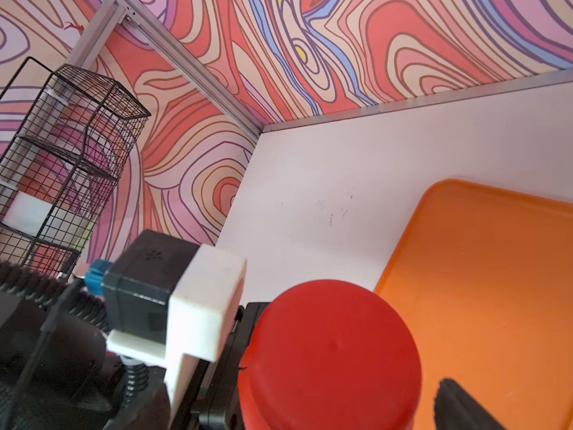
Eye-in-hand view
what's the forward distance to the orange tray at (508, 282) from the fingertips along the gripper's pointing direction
221 mm

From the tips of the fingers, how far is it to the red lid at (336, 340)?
22 mm

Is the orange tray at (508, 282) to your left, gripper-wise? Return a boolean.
False

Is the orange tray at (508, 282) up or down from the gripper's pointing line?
Down

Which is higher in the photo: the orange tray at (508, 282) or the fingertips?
The orange tray at (508, 282)

